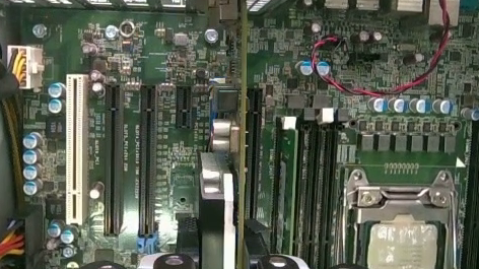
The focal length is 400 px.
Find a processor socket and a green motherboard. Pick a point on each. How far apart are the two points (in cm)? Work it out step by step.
Processor socket: at (402, 243), depth ≈ 24.3 cm
Green motherboard: at (169, 59), depth ≈ 23.7 cm
Difference in the image plane ≈ 18.1 cm
Depth difference = 24.3 − 23.7 = 0.6 cm
Total distance = √(difference in the image plane² + depth difference²) = √(18.1² + 0.6²) = 18.1 cm
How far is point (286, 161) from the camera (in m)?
0.241
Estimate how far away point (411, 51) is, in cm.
24.1
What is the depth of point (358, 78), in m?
0.241
